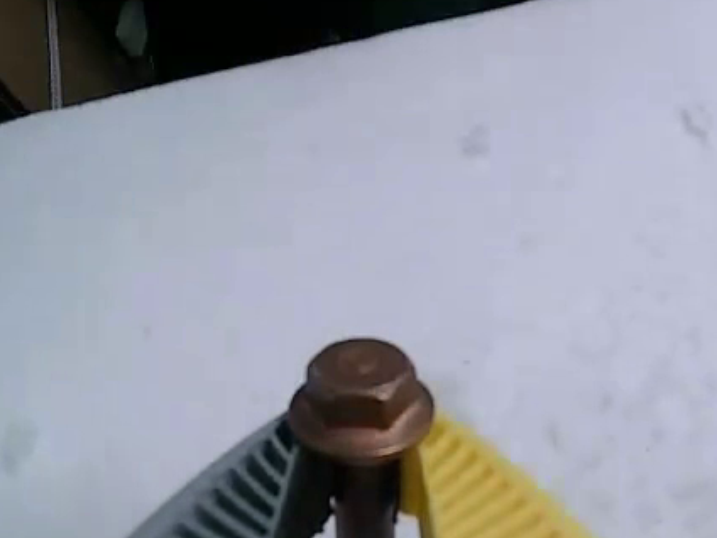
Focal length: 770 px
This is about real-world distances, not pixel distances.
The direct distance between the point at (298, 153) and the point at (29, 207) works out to 4.7 inches.
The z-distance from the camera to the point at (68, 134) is 14.5 inches.
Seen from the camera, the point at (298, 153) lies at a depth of 13.9 inches.
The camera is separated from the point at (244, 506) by 3.9 inches.
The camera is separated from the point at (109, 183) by 13.8 inches.
